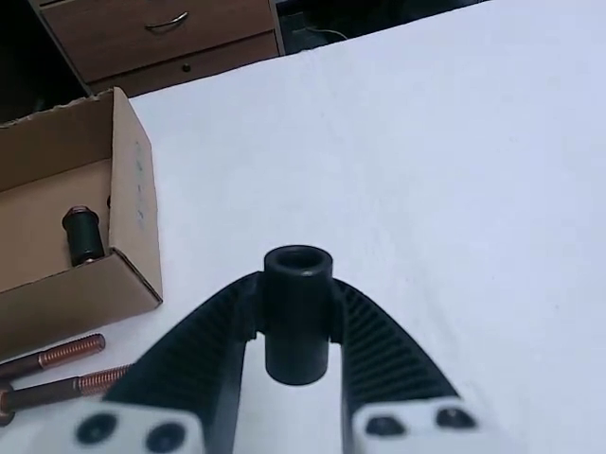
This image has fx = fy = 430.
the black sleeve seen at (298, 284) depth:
12.0cm
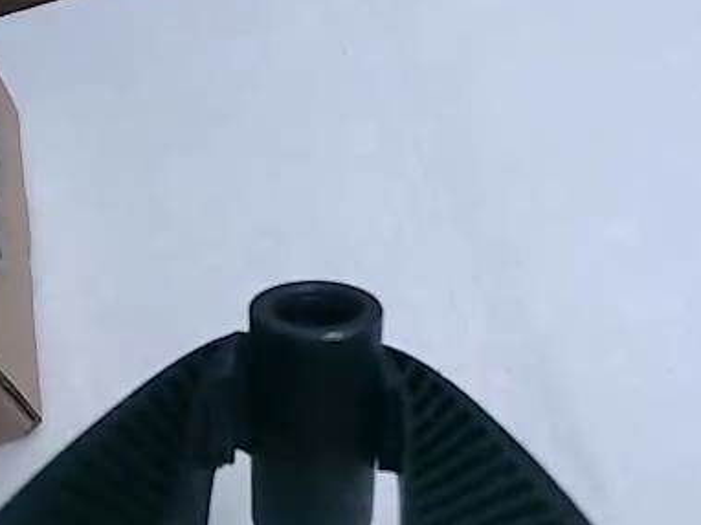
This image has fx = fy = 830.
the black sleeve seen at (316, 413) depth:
12.3cm
